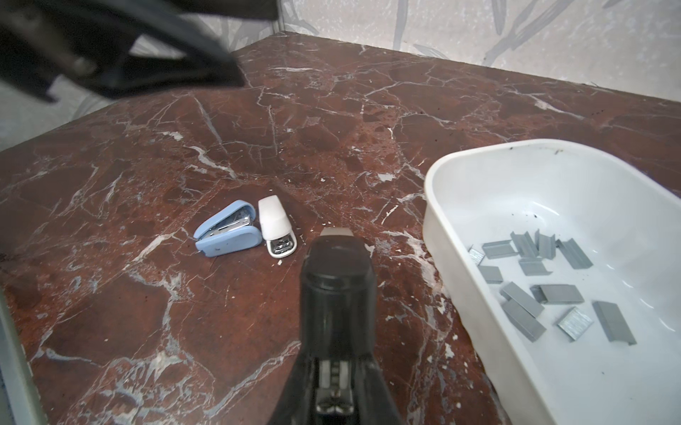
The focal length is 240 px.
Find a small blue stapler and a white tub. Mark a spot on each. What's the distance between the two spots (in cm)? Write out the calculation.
Small blue stapler: at (228, 233), depth ≈ 22.4 cm
White tub: at (554, 186), depth ≈ 22.7 cm
Offset in the image plane ≈ 31.1 cm
Depth offset = 22.7 − 22.4 = 0.3 cm
Total distance = √(offset in the image plane² + depth offset²) = √(31.1² + 0.3²) = 31.1 cm
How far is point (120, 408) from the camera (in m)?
0.17
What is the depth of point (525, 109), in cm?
36.8
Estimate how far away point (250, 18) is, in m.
0.11
